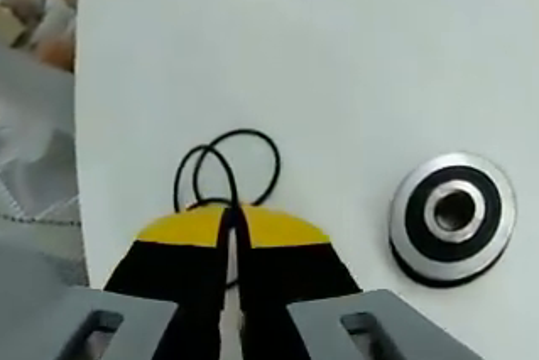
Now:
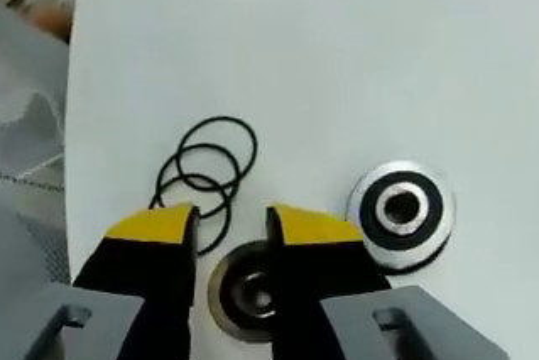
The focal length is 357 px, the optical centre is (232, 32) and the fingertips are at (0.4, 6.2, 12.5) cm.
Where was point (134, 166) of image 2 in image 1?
[149, 188]
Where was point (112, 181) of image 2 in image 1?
[128, 205]
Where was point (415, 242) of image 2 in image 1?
[473, 249]
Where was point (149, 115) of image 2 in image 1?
[161, 133]
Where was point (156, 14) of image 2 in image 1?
[157, 28]
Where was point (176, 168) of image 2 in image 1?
[193, 188]
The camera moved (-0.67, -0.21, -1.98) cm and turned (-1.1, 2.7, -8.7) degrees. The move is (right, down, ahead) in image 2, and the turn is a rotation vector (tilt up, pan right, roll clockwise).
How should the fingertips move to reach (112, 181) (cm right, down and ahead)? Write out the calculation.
In image 1: (128, 205)
Lens distortion: too large to triangulate
Depth by eye ≈ 17.9 cm
Right of the camera ≈ -6.7 cm
Down from the camera ≈ 8.3 cm
Offset = (right, down, depth) − fingertips = (-6.7, 8.3, 17.9) − (0.4, 6.2, 12.5) = (-7.1, 2.1, 5.4) cm
Between the fingers? no
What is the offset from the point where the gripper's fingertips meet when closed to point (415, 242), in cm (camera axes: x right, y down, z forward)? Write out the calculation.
In image 1: (473, 249)
Lens distortion: too large to triangulate
Depth by eye ≈ 9.5 cm
Right of the camera ≈ 6.3 cm
Down from the camera ≈ 7.2 cm
Offset = (right, down, depth) − fingertips = (6.3, 7.2, 9.5) − (0.4, 6.2, 12.5) = (5.9, 1.0, -3.0) cm
Between the fingers? no
